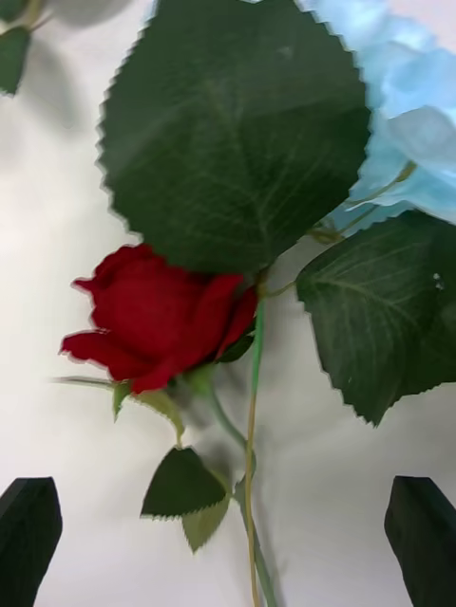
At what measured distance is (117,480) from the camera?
0.223 m

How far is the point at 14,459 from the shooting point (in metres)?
0.228

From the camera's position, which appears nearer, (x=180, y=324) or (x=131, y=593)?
(x=180, y=324)

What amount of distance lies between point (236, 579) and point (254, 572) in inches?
0.49

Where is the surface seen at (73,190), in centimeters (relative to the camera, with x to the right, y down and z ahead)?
(-8.7, -6.5, 21.1)

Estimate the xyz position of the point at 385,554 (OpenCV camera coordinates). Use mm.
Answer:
(92, 145, 213)

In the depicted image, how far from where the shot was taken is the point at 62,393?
22.1cm

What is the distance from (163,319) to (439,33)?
0.200 m

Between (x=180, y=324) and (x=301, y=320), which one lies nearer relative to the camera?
(x=180, y=324)

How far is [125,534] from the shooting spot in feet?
0.741

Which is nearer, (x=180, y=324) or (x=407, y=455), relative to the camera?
(x=180, y=324)

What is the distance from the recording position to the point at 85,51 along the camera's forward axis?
0.673ft

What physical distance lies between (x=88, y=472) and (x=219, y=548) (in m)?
0.091

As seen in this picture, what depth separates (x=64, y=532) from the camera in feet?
0.753

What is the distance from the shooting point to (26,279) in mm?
218

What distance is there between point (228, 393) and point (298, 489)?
2.75 inches

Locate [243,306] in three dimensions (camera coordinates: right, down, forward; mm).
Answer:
(8, 1, 172)

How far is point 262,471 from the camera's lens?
21.5 centimetres

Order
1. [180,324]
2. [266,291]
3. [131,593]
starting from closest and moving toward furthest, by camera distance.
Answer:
[180,324] < [266,291] < [131,593]

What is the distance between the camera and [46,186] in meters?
0.212

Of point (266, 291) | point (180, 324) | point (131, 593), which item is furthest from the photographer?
point (131, 593)

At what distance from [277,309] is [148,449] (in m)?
0.112

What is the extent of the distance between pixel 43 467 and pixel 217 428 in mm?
111
